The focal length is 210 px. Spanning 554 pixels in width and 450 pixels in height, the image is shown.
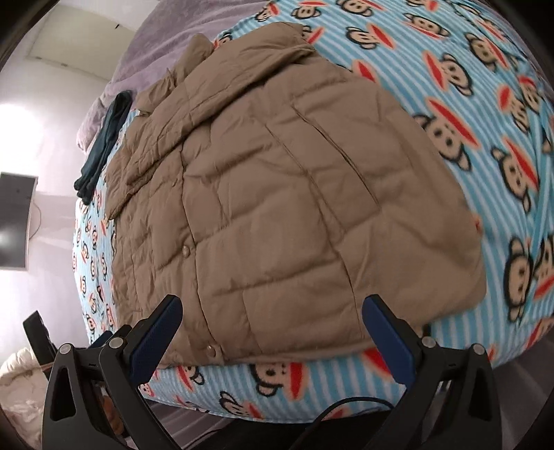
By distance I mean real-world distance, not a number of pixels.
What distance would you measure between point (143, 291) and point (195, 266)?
0.143 m

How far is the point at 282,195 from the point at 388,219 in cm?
9.3

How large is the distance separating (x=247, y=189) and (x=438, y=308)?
0.661ft

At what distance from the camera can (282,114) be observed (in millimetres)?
204

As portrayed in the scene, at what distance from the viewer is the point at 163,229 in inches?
10.20

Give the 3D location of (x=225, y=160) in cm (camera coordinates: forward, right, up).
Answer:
(22.5, -5.1, 8.4)

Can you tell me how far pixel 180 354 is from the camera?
22.5 centimetres

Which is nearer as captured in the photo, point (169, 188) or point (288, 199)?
point (288, 199)

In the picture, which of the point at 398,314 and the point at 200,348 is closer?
the point at 398,314

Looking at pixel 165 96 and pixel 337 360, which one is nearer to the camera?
pixel 337 360

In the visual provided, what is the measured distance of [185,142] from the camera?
28.6cm

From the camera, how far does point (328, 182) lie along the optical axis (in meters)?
0.169

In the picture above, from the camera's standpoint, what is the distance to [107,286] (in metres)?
0.440

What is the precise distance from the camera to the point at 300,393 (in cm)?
18.8

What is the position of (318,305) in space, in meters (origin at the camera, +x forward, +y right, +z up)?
(0.164, 0.038, -0.056)

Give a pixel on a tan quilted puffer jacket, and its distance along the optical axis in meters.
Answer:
(287,197), 0.184 meters

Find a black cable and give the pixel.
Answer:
[347,399]

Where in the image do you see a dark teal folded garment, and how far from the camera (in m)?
[100, 152], 0.548 m

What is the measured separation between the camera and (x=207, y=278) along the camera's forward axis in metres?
0.215

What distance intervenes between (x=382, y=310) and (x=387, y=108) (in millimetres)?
173
